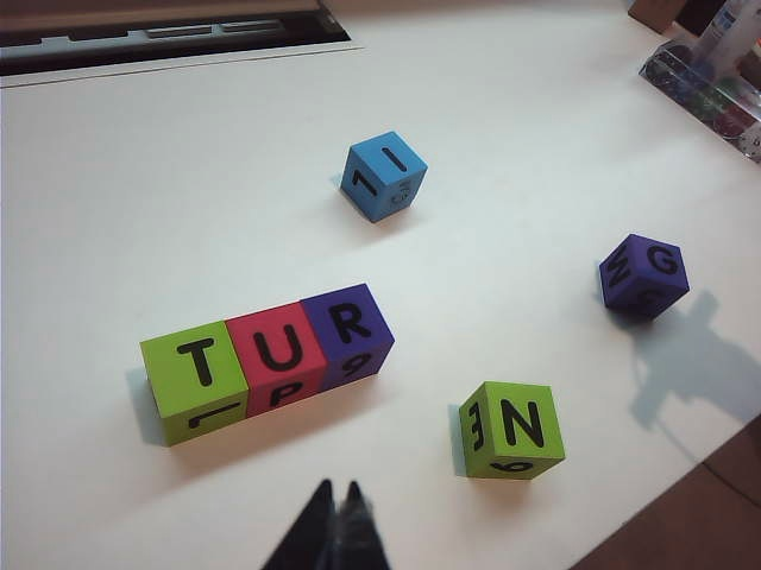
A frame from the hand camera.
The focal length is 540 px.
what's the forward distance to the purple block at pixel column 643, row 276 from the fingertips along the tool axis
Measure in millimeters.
352 mm more.

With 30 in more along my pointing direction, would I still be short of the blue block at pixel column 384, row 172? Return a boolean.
false

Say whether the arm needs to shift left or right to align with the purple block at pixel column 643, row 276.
Right, I think.

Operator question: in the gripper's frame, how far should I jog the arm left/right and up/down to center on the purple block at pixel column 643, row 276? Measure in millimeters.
Move 225 mm right and 140 mm down.

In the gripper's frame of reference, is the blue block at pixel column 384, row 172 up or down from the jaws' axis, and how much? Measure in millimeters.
It's 59 mm down.

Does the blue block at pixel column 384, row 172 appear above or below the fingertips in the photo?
In the photo, the blue block at pixel column 384, row 172 is above the fingertips.

